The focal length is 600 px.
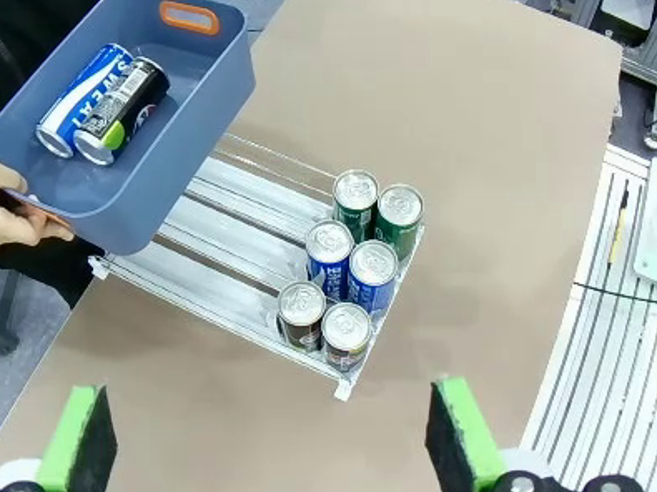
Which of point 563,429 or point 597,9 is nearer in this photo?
point 563,429

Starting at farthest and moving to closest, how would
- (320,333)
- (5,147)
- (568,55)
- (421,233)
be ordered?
1. (568,55)
2. (421,233)
3. (320,333)
4. (5,147)

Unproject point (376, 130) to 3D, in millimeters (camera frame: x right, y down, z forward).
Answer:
(73, -171, 876)

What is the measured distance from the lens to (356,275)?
0.628m

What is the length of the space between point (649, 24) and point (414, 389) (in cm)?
181.5

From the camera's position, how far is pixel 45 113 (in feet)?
1.903

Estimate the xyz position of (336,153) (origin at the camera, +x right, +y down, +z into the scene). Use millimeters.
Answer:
(13, -133, 857)

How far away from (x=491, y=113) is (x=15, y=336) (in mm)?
1499

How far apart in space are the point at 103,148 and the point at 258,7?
1.862 m

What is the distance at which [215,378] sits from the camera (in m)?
0.722

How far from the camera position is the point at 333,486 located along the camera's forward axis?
0.669 m

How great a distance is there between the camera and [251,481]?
0.670 m

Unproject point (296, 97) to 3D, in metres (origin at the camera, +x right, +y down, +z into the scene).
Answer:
(-0.047, -0.229, 0.901)

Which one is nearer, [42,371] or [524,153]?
[42,371]

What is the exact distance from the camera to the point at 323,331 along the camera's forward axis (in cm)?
61.9

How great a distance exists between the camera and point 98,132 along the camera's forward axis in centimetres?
56.2

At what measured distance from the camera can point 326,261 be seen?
63.6cm

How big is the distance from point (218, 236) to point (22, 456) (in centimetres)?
39.9

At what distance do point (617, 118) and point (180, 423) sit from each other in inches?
74.80

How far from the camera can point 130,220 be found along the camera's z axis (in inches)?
20.87

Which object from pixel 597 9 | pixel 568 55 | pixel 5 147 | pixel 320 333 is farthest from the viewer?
pixel 597 9

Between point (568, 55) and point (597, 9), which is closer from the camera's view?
point (568, 55)

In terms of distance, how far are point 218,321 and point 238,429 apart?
0.457 ft
